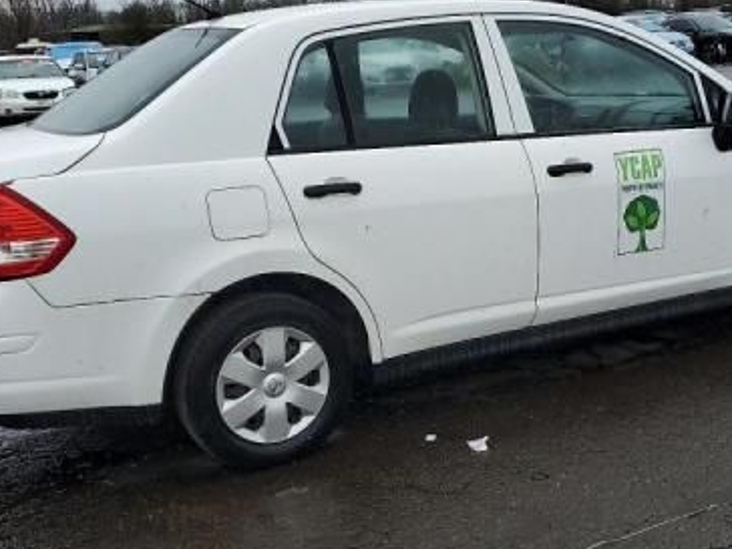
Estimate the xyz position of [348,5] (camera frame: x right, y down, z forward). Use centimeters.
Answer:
(-7, -115, 466)

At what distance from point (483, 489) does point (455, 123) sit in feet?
4.91

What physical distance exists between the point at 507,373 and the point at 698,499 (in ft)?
5.03

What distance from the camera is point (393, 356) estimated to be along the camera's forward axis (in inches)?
174

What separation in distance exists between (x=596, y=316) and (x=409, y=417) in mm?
956

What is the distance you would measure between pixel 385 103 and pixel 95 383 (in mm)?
1555

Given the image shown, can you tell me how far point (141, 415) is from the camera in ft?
13.3

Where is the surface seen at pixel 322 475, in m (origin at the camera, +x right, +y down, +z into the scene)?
(-0.16, 0.77, 4.21)

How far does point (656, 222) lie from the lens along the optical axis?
4895mm

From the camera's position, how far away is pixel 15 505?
163 inches

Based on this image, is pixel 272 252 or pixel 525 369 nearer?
pixel 272 252

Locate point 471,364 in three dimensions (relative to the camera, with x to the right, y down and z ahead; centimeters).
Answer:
(50, 42, 514)

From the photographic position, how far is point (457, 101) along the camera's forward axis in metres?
4.53

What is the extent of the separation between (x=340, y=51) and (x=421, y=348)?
124 cm

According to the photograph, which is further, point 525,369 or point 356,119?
point 525,369

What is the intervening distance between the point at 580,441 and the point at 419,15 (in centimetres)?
188

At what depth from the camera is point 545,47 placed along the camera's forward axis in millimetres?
4803

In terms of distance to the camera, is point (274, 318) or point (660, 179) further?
point (660, 179)

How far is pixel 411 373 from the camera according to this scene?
14.8 ft

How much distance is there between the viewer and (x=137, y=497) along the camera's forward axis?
413cm

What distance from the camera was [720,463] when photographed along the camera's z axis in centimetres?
409
